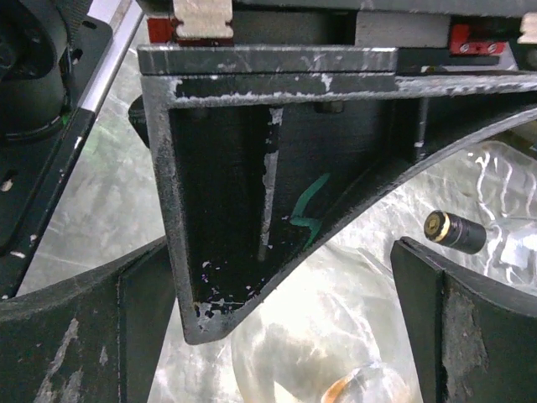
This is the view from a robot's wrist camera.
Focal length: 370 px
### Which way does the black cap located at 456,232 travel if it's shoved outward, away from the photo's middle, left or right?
right

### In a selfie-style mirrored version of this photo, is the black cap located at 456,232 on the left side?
yes

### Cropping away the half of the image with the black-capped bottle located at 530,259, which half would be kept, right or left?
left

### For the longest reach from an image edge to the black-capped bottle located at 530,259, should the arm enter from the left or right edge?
left

